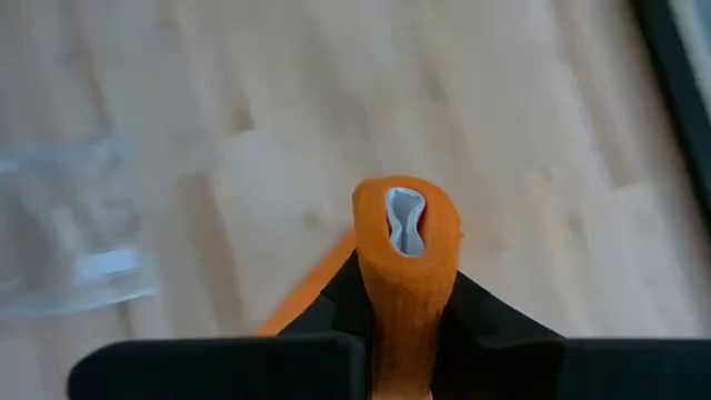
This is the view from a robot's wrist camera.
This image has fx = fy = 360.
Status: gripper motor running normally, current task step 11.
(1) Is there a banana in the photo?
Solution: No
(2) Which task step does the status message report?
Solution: Step 11
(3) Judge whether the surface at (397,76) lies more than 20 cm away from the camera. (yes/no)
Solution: Yes
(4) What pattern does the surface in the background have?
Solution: It has a pale wood grain with darker streaks and plank-like joints.
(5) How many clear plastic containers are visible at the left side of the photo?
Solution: One
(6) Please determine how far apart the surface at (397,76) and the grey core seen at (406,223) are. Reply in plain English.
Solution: Just about 24.5 cm.
